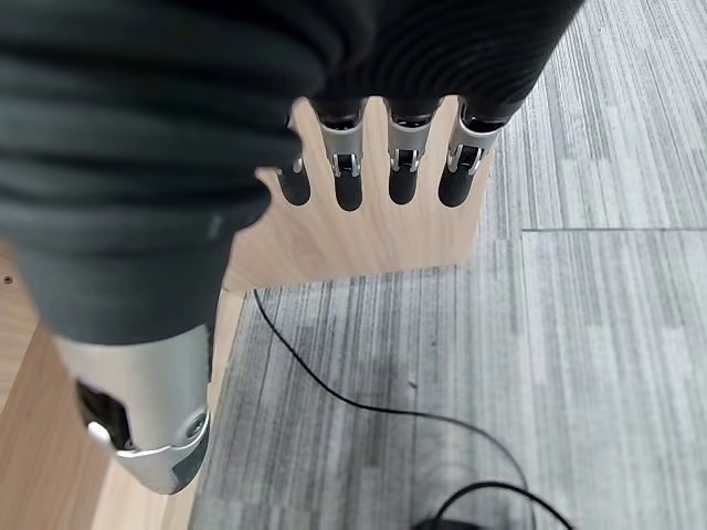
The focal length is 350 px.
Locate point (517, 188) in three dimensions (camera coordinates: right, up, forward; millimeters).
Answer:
(337, 173, 648)

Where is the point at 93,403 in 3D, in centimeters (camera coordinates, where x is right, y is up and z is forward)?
(-4.8, -2.4, 6.9)

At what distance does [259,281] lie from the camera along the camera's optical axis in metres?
0.600

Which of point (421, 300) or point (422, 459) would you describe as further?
point (421, 300)

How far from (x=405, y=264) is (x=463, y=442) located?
0.279m

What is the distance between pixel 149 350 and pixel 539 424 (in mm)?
579

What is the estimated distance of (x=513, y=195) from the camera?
25.36 inches

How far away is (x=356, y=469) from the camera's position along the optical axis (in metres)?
0.517

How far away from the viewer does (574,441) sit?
487 millimetres

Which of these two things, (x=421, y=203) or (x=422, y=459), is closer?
(x=421, y=203)

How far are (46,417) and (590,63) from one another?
3.971 feet

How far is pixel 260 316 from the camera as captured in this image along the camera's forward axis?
24.95 inches

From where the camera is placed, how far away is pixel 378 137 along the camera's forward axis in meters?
0.315

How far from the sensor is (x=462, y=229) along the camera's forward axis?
478mm

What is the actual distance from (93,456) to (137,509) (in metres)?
0.106

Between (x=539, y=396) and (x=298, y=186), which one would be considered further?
(x=539, y=396)

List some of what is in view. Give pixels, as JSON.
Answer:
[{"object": "grey carpet", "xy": [619, 330]}]

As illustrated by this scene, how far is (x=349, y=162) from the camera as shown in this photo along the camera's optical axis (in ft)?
0.505
